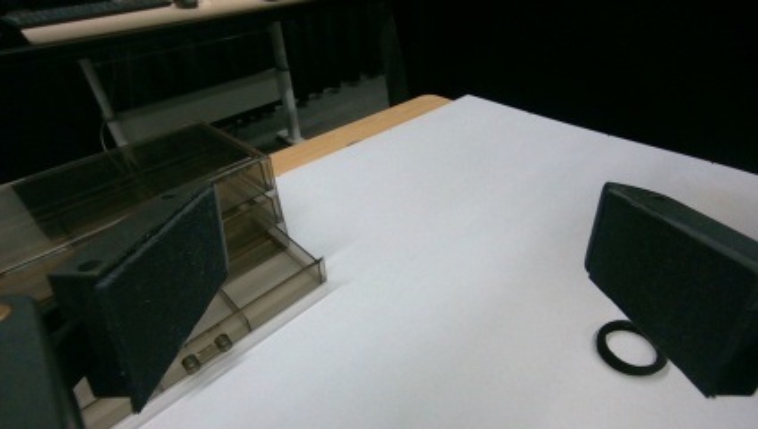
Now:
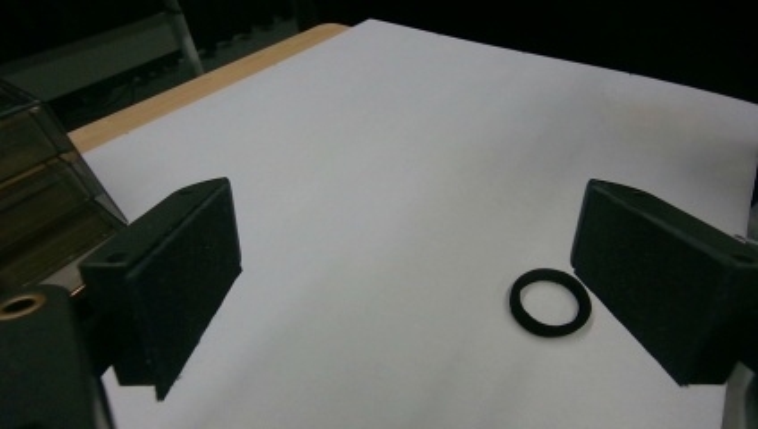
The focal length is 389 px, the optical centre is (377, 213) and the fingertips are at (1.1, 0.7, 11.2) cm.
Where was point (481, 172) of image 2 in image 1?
[570, 237]
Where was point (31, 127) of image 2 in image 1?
[257, 173]
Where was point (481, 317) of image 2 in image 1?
[573, 351]
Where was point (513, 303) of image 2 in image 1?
[600, 344]
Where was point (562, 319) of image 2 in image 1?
[642, 361]
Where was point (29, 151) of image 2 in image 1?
[250, 188]
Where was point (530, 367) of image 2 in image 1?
[614, 396]
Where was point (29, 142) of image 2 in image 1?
[252, 182]
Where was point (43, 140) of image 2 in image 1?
[261, 182]
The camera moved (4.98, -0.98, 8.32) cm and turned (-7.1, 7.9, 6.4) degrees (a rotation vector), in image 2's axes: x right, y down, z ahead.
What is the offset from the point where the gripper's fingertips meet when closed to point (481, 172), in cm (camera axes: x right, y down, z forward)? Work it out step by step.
In image 1: (570, 237)
Lens distortion: small, but the point shifts too little to triangulate reliably
Estimated depth ≈ 32.1 cm
Right of the camera = (x − centre x) × depth / focal length = (481 − 377) × 32.1 / 389 = 8.6 cm
Down from the camera = (y − centre y) × depth / focal length = (172 − 213) × 32.1 / 389 = -3.4 cm
Offset = (right, down, depth) − fingertips = (8.6, -3.4, 32.1) − (1.1, 0.7, 11.2) = (7.5, -4.1, 20.9) cm
Would closing now pinch that exact spot? no
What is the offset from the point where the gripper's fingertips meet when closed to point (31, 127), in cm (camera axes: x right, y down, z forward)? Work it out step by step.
In image 1: (257, 173)
Lens distortion: small
With the camera's turn undone = (257, 173) rotated by (7.1, -7.9, -6.4) degrees = (185, 138)
Shift in x = 185 − 31 = 154 px
Pixels from centre = 185 − 377 = -192 px
Depth = (focal length × move right − pixels from centre × move ahead) / shift = (389 × 4.98 − (-192) × 8.32) / 154 = (1937.22 − (-1597.44)) / 154 = 3534.66 / 154 = 23.0 cm
Right of the camera ≈ -20.7 cm
Down from the camera ≈ -5.1 cm
Offset = (right, down, depth) − fingertips = (-20.7, -5.1, 23.0) − (1.1, 0.7, 11.2) = (-21.8, -5.8, 11.8) cm
Would closing now pinch that exact spot? no
